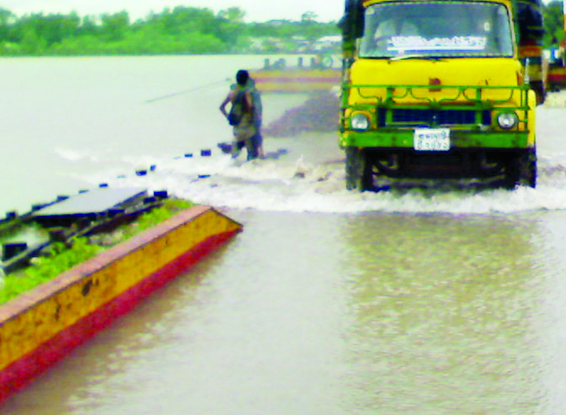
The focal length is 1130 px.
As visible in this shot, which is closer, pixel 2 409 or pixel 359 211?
pixel 2 409

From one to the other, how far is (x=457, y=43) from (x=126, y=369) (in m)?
9.29

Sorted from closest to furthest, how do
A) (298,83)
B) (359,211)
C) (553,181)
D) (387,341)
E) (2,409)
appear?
(2,409) → (387,341) → (359,211) → (553,181) → (298,83)

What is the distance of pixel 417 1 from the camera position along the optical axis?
15199 mm

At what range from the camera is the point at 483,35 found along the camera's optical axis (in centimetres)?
1492

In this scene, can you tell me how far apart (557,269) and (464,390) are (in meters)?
3.91

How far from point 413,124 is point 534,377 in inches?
322

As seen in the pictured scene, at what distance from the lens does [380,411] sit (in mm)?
5742

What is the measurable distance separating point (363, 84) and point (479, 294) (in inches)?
243

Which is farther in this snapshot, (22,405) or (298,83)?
(298,83)

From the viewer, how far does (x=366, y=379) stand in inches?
250

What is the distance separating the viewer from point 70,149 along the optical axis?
3637 cm

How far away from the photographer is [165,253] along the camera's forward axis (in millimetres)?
9785

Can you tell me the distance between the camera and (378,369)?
6568 millimetres

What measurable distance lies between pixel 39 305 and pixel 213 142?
28.5m

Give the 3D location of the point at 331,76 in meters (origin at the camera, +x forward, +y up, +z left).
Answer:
(47.56, 5.50, -2.05)

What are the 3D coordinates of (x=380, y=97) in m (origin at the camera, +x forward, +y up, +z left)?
(14.30, 1.39, -1.23)

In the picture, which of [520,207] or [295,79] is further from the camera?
[295,79]

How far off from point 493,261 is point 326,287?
1.84m

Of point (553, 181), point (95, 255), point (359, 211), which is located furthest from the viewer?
point (553, 181)

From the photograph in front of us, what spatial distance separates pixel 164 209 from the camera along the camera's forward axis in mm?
13073

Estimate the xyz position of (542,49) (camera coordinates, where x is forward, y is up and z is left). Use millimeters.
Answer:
(16797, 2387, -3896)

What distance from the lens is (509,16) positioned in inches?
601
